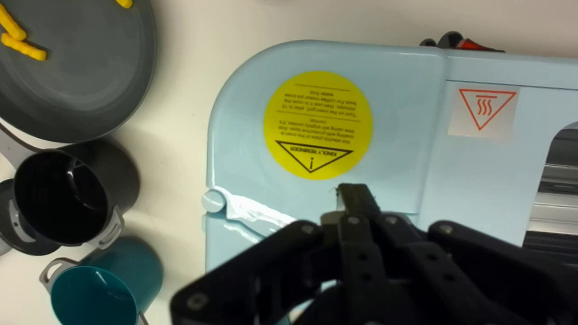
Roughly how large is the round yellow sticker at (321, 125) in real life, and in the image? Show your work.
Actual span ≈ 6.5 cm
Edge pixels: (263, 125), (372, 125)
Span in the image = 372 − 263 = 109 px
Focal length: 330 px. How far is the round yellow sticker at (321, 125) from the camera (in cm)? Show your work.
Distance from the camera = focal length × actual span ÷ span in the image = 330 × 6.5 ÷ 109 = 19.7 cm
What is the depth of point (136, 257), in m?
0.45
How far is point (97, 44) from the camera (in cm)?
40.3
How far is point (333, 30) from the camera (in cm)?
38.0
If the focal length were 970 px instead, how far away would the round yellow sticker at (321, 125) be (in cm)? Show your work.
Distance from the camera = focal length × actual span ÷ span in the image = 970 × 6.5 ÷ 109 = 57.8 cm
